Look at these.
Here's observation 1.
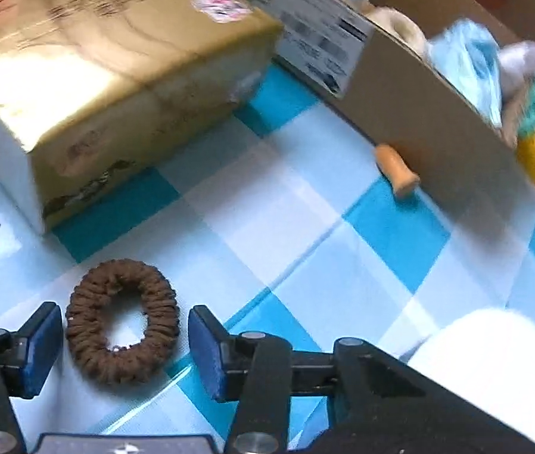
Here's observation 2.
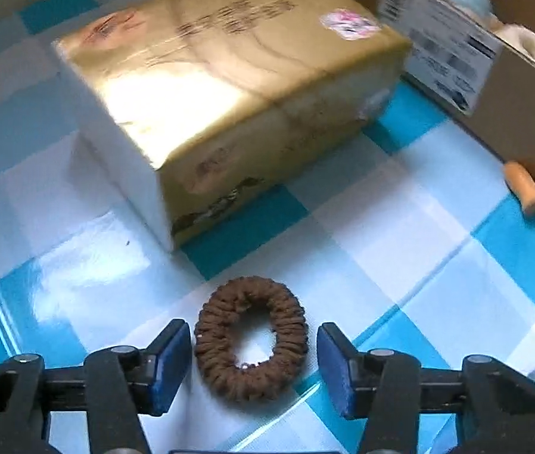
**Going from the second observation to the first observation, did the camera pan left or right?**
right

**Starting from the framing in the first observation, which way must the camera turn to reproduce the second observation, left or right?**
left

